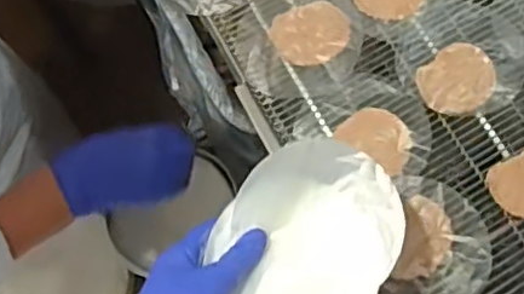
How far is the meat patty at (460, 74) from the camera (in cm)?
65.6
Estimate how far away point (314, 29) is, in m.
0.671
